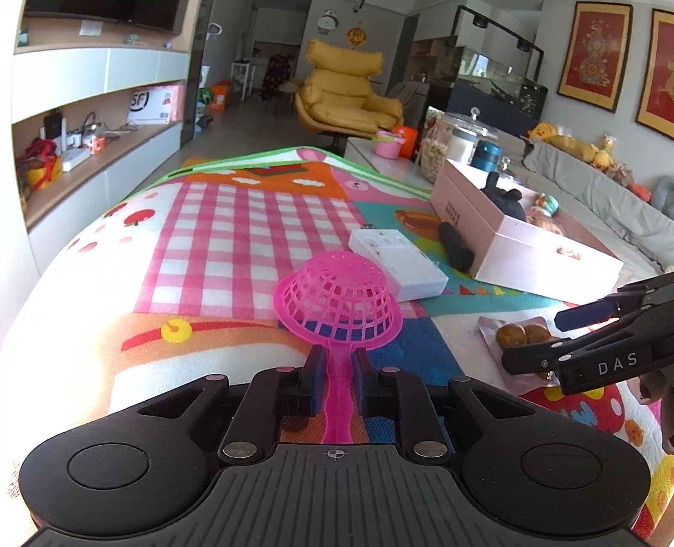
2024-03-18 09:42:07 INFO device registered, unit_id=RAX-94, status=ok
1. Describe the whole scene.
A black gripper holds a pink strainer above a brightly patterned surface with a white box and a pale pink box of small items on it. A second gripper marked DAS reaches in from the right towards a small packet with round brown things. Behind are an armchair, a grey sofa with soft toys, shelves and framed red pictures on the wall.
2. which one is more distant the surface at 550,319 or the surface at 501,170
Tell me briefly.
The farther one is the surface at 501,170.
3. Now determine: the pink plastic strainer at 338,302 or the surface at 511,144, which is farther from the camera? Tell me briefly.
The surface at 511,144 is deeper.
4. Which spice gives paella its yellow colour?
Saffron
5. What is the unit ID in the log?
The unit ID is RAX-94.
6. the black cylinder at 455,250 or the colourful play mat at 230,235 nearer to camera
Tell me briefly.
The colourful play mat, it seems.
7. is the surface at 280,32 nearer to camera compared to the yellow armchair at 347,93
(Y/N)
N.
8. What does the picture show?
A black gripper holds a pink plastic strainer over a colourful patterned cloth in a living room.
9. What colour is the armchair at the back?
Yellow
